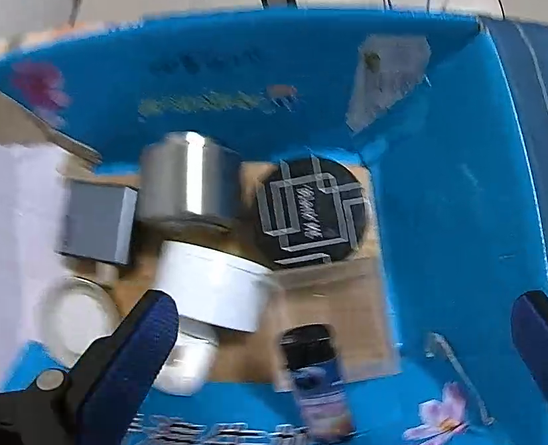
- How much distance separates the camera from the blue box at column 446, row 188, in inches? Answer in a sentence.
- Measured from the camera, the blue box at column 446, row 188 is 8.5 in away.
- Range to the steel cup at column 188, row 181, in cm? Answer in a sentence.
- Along the camera's viewing axis, the steel cup at column 188, row 181 is 23.6 cm out.
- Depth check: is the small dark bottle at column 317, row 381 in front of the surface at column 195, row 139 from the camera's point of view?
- Yep.
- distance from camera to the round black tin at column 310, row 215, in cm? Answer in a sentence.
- Measured from the camera, the round black tin at column 310, row 215 is 25.1 cm away.
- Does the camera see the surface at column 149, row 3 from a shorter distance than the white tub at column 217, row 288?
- Nope.
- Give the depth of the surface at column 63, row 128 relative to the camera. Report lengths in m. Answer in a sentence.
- The surface at column 63, row 128 lies at roughly 0.267 m from the camera.
